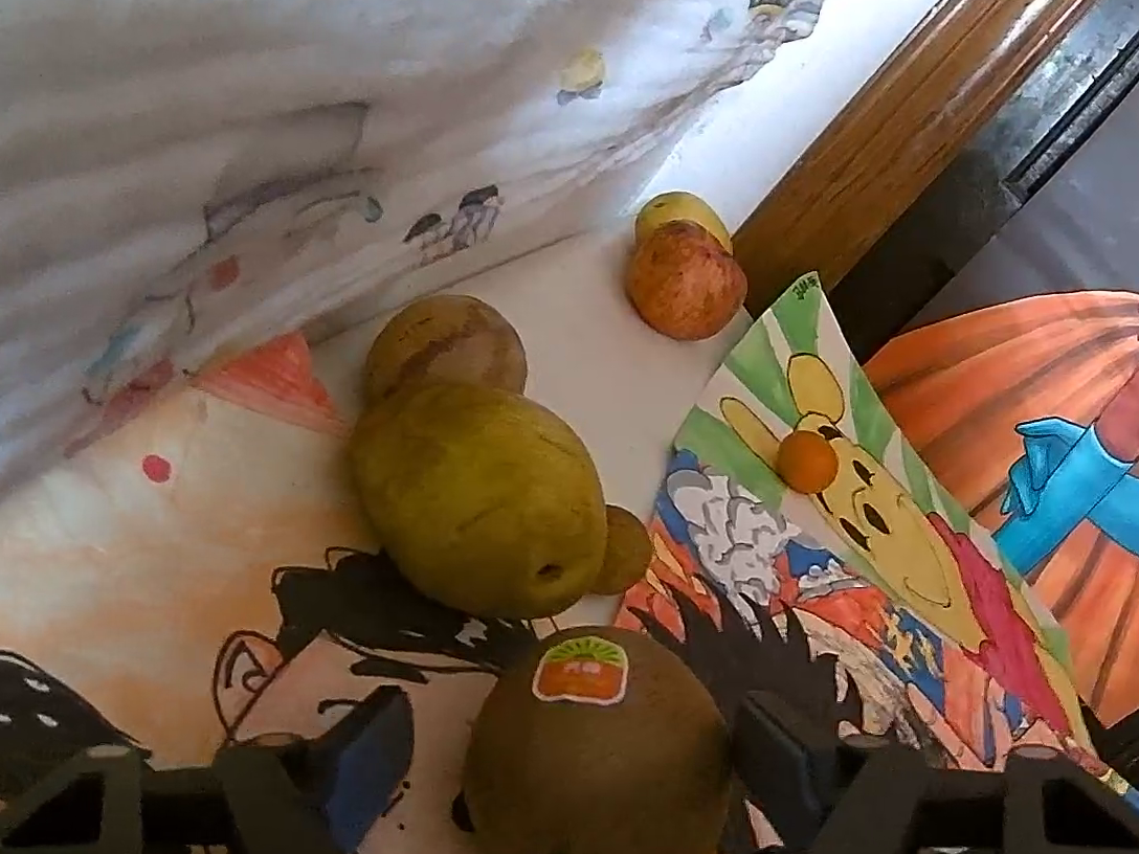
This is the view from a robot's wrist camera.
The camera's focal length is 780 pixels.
**Question:** To widen the gap between the round tan-brown fruit at (451, 340) and the red-speckled apple by nudging only the red-speckled apple, which side of the red-speckled apple do you touch, left or right, in the camera's view?
(A) left
(B) right
**Answer:** A

**Question:** If I want a cropped picture showing the red-speckled apple without the round tan-brown fruit at (451, 340), should I cut from the left or right side?
(A) right
(B) left
**Answer:** B

